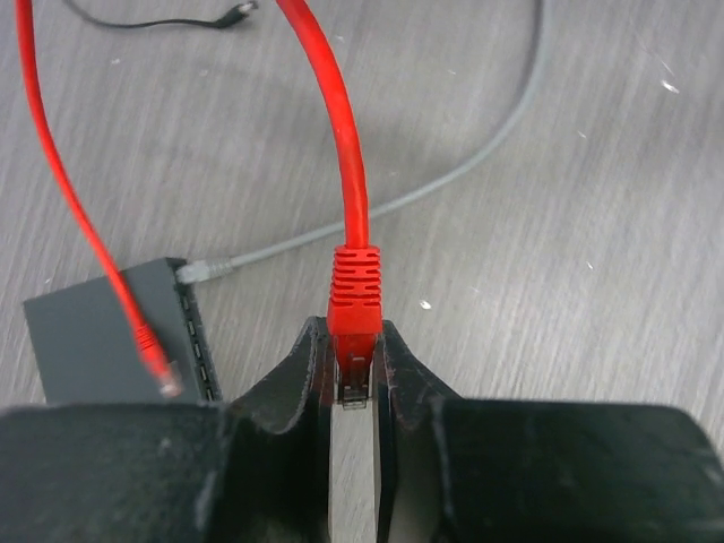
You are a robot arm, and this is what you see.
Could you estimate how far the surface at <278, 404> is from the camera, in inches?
The depth is 3.0 inches.
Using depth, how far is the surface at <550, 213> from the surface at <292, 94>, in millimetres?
Just about 173 millimetres.
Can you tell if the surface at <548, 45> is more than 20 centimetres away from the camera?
Yes.
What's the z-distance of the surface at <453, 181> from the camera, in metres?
Roughly 0.265 metres.
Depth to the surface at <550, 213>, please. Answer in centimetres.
The surface at <550, 213> sits about 25.7 centimetres away.
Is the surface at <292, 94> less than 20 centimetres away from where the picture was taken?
No.
